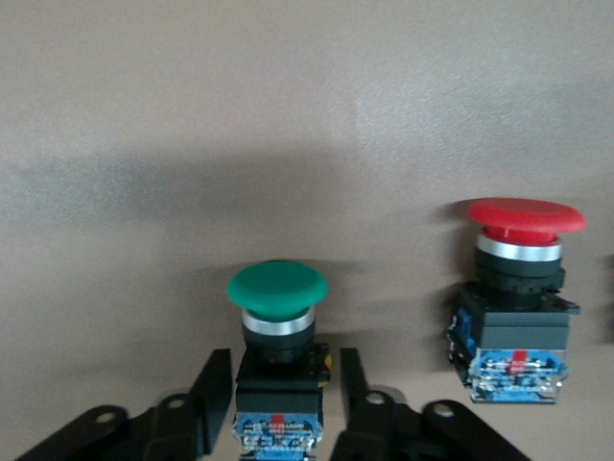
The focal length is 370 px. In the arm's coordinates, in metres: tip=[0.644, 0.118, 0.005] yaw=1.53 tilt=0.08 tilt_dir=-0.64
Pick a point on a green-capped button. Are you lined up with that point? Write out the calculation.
Green-capped button: at (276, 289)
Where the gripper would land: (284, 367)
Error right in the image ≈ 0.000 m
Error up in the image ≈ 0.043 m
Image right, in the arm's axes = (cos(yaw), sin(yaw)) = (cos(1.53), sin(1.53)) = (0.041, 0.999)
Image up, in the arm's axes = (-sin(yaw), cos(yaw)) = (-0.999, 0.041)
Move = error right · image right + error up · image up = 0.000 · (0.041, 0.999) + 0.043 · (-0.999, 0.041) = (-0.043, 0.002) m
Target = tip + move = (0.644, 0.118) + (-0.043, 0.002) = (0.601, 0.120) m
Distance to move = √((-0.043)² + 0.002²) = 0.043 m
Lined up (within 0.02 m)? 0.043 ≥ 0.02, so no
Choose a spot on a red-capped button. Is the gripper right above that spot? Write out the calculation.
Red-capped button: at (518, 289)
Where the gripper would land: (284, 367)
Error right in the image ≈ 0.089 m
Error up in the image ≈ 0.043 m
Image right, in the arm's axes = (cos(yaw), sin(yaw)) = (cos(1.53), sin(1.53)) = (0.041, 0.999)
Image up, in the arm's axes = (-sin(yaw), cos(yaw)) = (-0.999, 0.041)
Move = error right · image right + error up · image up = 0.089 · (0.041, 0.999) + 0.043 · (-0.999, 0.041) = (-0.039, 0.091) m
Target = tip + move = (0.644, 0.118) + (-0.039, 0.091) = (0.605, 0.209) m
Distance to move = √((-0.039)² + 0.091²) = 0.099 m
Lined up (within 0.02 m)? 0.099 ≥ 0.02, so no
